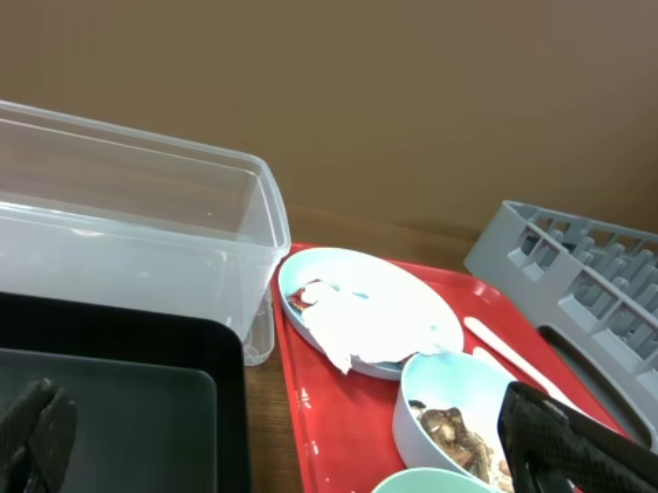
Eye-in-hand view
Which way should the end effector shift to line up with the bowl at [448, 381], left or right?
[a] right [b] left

[a]

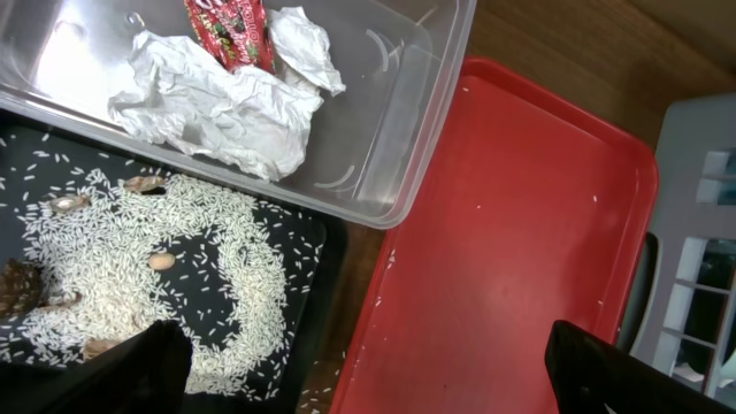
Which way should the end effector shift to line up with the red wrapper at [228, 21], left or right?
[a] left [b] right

[a]

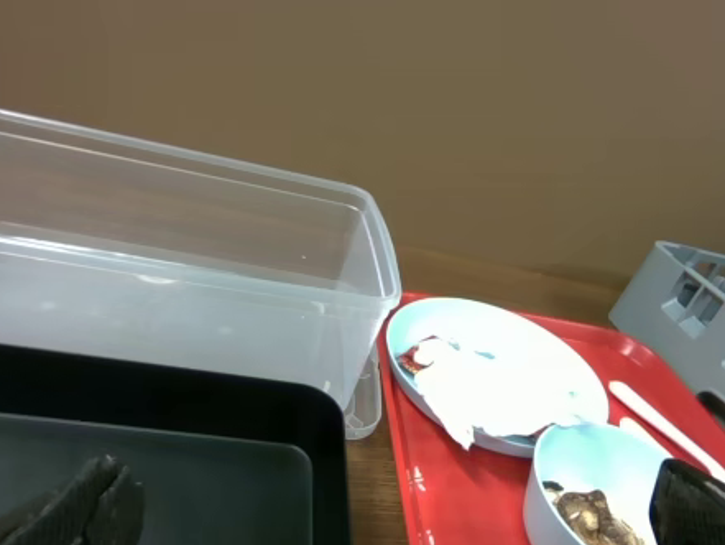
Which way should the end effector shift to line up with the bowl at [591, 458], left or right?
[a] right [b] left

[a]

